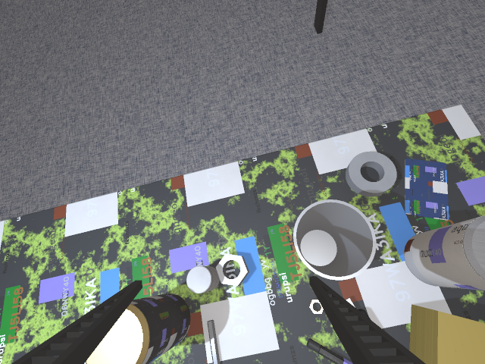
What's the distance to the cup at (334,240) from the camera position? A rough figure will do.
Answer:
341 millimetres.
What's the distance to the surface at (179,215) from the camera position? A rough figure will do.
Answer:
392 millimetres.
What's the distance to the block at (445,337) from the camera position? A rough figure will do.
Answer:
247 millimetres.
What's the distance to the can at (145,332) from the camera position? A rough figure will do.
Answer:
230 millimetres.
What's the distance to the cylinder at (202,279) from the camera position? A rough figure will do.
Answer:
309 millimetres.
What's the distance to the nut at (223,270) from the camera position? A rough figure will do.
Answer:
338 millimetres.
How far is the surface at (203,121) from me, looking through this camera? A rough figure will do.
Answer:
1599 millimetres.
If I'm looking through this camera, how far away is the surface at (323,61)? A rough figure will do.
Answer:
1623 millimetres.
